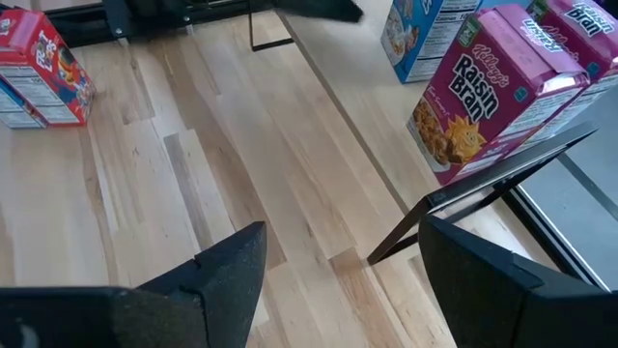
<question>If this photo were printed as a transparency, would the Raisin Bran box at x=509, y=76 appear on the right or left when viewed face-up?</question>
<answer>right</answer>
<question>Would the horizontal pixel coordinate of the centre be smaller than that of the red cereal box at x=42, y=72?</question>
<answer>no</answer>
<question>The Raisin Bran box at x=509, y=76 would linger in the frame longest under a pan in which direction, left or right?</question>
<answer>right</answer>
